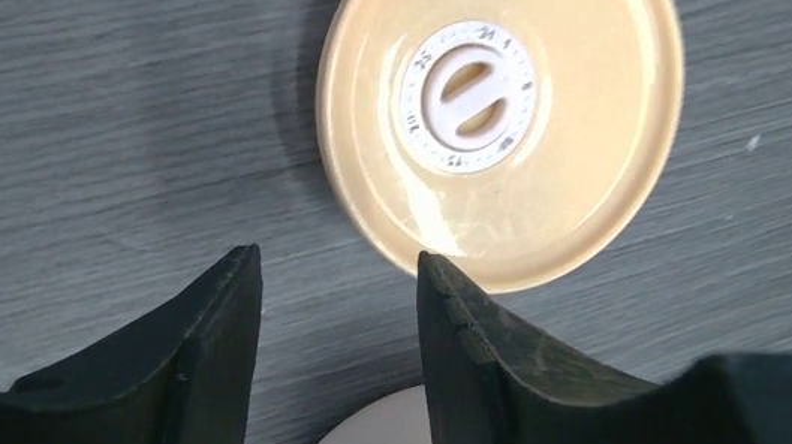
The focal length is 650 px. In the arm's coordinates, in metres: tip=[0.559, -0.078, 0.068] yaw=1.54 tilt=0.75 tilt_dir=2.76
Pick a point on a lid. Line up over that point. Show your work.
Lid: pixel (502, 87)
Going straight down, the gripper lands at: (294, 221)
Error right in the picture ≈ 0.058 m
Error up in the picture ≈ 0.039 m
Picture right, in the arm's axes = (cos(yaw), sin(yaw)) = (cos(1.54), sin(1.54)) = (0.031, 1.000)
Picture up, in the arm's axes = (-sin(yaw), cos(yaw)) = (-1.000, 0.031)
Move = error right × picture right + error up × picture up = 0.058 × (0.031, 1.000) + 0.039 × (-1.000, 0.031) = (-0.037, 0.059) m
New position = tip + move = (0.559, -0.078) + (-0.037, 0.059) = (0.522, -0.019) m
Distance to move = √((-0.037)² + 0.059²) = 0.070 m
Already lined up (within 0.02 m)? 0.070 ≥ 0.02, so no
